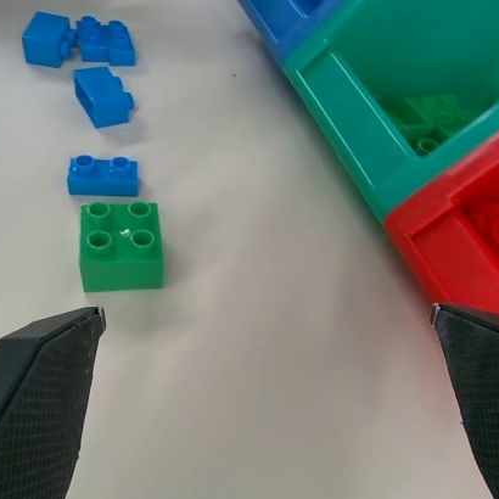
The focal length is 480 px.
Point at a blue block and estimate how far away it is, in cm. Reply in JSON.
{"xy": [107, 104], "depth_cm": 25.0}
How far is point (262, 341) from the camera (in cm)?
19.8
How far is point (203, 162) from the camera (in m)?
0.260
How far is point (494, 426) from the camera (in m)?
0.080
